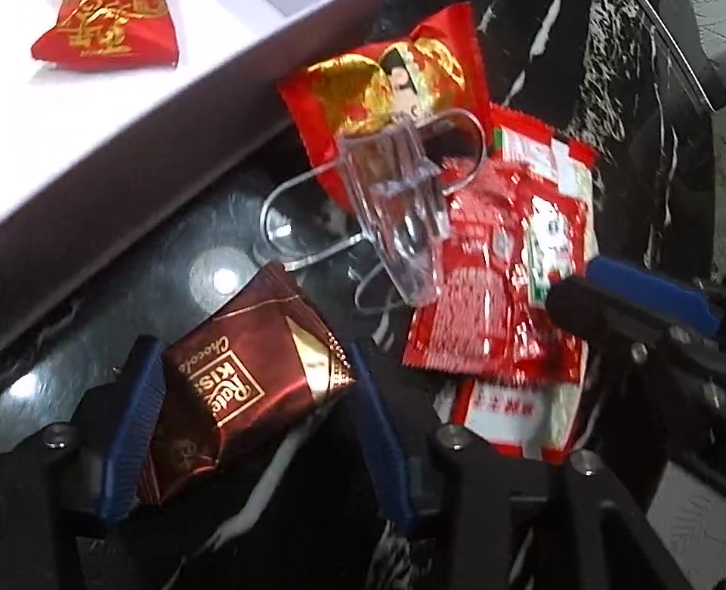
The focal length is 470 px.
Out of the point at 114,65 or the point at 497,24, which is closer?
the point at 114,65

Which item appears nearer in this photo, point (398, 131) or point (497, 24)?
point (398, 131)

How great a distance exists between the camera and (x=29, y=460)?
61mm

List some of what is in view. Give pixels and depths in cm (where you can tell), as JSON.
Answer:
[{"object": "open white box", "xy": [120, 158], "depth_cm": 8.6}, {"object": "clear plastic clip", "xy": [397, 209]}, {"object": "red-gold snack bag", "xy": [384, 87], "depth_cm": 12.6}, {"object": "brown chocolate packet", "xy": [249, 390], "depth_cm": 10.7}]

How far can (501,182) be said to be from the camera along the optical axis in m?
0.17

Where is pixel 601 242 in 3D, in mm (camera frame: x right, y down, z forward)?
(113, -19, 196)

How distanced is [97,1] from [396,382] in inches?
5.70

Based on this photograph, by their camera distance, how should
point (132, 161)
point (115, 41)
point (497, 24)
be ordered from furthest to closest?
point (497, 24) > point (115, 41) > point (132, 161)

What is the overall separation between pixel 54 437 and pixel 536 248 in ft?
0.51

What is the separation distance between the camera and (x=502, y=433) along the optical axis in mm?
154

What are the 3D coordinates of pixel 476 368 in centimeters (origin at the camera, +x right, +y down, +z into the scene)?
(3.8, 2.5, 14.9)

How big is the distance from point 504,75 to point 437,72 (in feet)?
0.27

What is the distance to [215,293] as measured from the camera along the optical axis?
0.14 m

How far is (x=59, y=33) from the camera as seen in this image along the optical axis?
0.355ft

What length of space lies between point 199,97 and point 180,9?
0.09 meters

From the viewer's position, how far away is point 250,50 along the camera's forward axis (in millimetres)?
92

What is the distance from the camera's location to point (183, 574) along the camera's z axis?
11.8 centimetres

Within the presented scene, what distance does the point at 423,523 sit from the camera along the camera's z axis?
0.07m
